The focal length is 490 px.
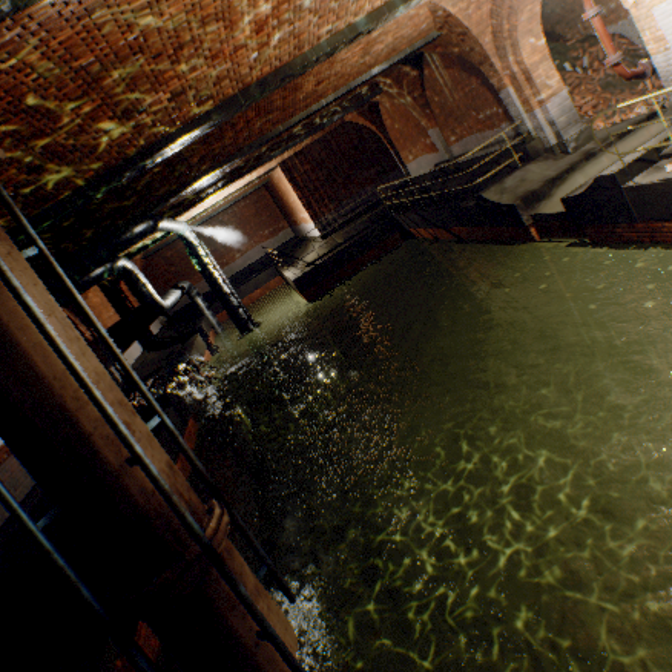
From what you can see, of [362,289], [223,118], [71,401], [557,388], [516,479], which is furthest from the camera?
[362,289]

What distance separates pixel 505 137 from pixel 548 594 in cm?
1151

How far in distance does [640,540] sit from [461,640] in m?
3.52

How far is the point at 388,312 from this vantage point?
21.0 metres

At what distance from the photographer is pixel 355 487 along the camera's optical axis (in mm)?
14946

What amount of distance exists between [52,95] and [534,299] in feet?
41.8

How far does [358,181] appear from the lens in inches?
860

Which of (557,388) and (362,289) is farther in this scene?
(362,289)

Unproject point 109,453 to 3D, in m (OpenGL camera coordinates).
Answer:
(-2.02, -1.02, -4.42)

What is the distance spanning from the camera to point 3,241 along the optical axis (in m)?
4.18

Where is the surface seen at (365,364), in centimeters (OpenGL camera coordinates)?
(119, -105, -2082)

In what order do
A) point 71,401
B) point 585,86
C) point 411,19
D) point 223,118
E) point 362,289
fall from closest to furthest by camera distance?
point 71,401, point 223,118, point 411,19, point 585,86, point 362,289

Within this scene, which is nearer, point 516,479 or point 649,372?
point 649,372

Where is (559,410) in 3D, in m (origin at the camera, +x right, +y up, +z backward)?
(5.44, -1.73, -12.67)

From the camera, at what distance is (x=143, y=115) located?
5726 mm

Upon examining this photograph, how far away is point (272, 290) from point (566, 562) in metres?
22.9

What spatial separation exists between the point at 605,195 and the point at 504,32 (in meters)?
5.57

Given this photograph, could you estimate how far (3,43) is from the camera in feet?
9.61

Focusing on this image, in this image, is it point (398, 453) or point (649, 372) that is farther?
point (398, 453)

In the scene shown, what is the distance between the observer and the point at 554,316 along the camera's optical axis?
1359cm

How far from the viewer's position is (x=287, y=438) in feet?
64.1

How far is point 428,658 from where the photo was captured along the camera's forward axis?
9395 mm

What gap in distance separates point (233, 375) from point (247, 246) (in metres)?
10.4
